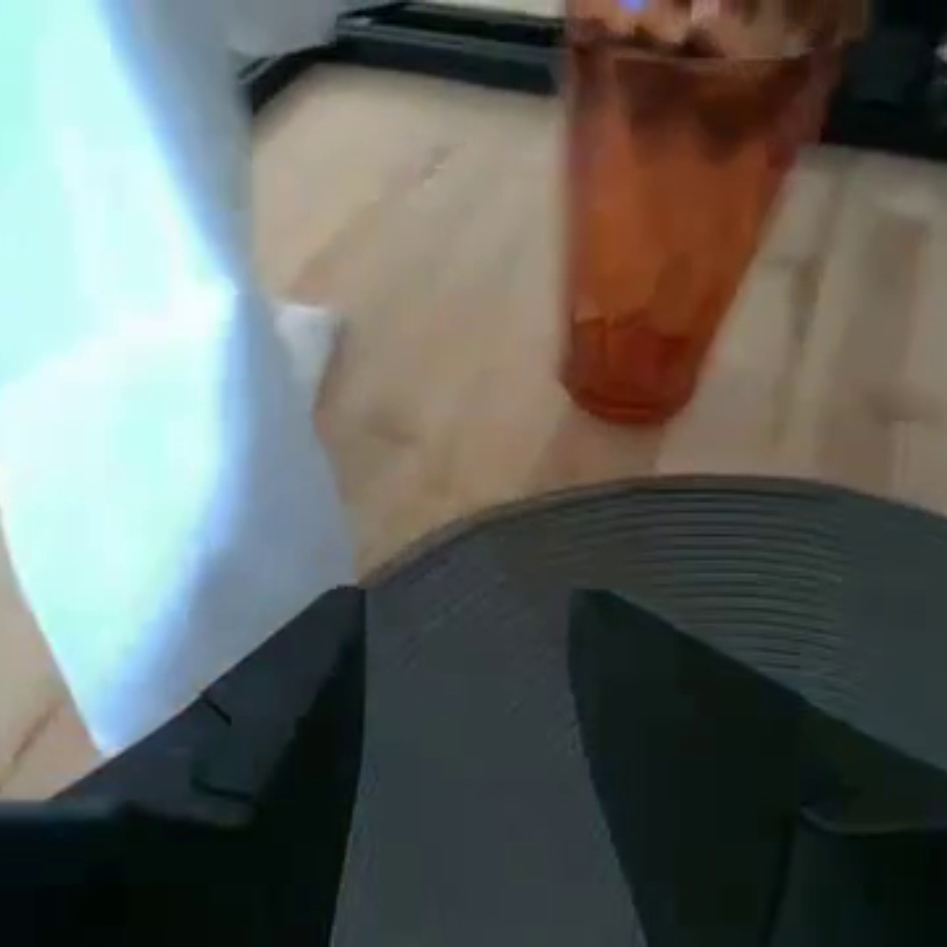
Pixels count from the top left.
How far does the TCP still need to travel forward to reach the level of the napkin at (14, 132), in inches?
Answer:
2.8 inches
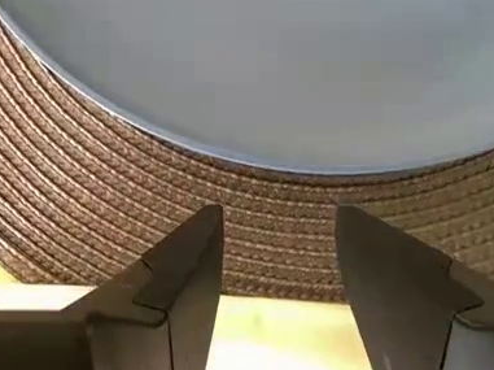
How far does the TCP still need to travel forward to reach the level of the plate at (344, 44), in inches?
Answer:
2.0 inches
